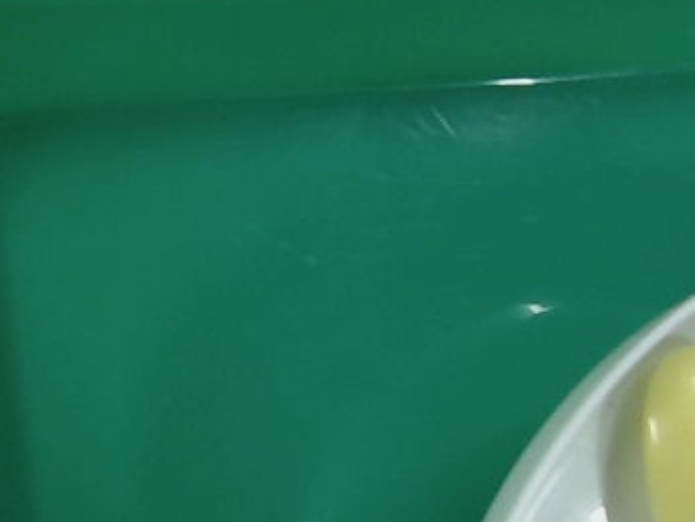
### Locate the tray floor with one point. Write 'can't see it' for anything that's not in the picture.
(118, 320)

